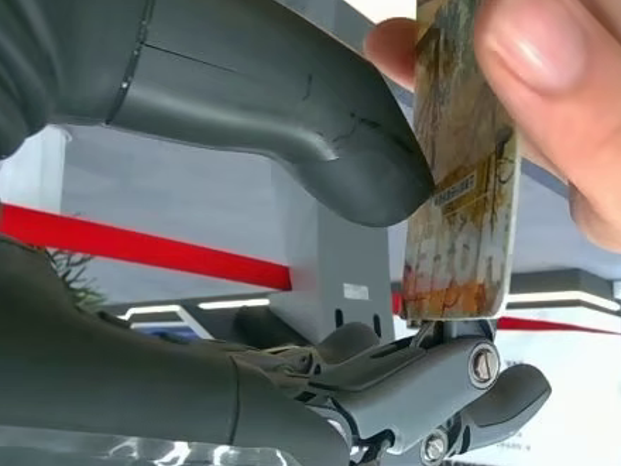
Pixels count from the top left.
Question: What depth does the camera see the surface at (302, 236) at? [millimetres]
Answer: About 1222 millimetres from the camera.

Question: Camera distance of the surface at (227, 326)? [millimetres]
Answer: Roughly 1176 millimetres from the viewpoint.

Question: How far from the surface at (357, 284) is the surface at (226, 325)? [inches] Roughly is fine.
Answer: roughly 10 inches

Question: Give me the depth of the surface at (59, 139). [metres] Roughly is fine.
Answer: Approximately 2.86 metres.

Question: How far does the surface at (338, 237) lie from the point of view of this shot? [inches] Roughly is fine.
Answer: Approximately 48 inches.

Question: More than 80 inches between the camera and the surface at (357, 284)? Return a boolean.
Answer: False

